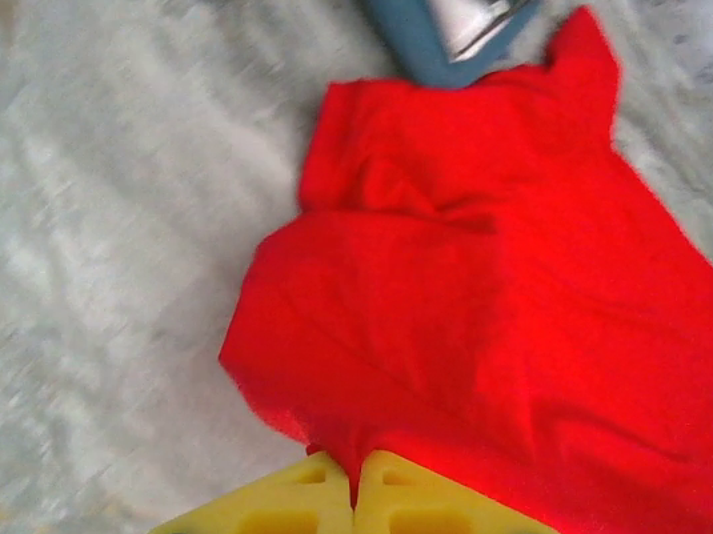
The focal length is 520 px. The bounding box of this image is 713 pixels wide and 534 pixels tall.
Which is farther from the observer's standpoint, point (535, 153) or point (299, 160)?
point (535, 153)

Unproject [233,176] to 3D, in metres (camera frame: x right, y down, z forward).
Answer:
(-0.070, -0.051, 0.298)

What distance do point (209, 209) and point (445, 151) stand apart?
162mm

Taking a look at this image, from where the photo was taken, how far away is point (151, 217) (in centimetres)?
27.1

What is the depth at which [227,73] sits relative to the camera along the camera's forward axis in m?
0.305

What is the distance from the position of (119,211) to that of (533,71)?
33.5 cm

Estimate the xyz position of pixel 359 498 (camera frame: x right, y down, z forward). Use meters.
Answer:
(0.000, 0.032, 0.072)

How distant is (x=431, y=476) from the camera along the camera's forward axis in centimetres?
7.9

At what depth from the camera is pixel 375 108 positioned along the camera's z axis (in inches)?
13.07

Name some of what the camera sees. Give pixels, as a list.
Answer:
- cloth [512, 312]

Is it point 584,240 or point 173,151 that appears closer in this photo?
point 173,151

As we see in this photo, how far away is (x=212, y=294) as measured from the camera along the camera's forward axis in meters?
0.283

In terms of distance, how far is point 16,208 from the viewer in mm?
239

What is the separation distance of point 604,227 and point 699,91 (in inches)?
13.12

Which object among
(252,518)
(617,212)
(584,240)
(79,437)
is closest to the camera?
(252,518)

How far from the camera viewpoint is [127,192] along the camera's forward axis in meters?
0.266

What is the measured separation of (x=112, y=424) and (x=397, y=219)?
0.192 m

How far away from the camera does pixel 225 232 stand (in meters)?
0.292
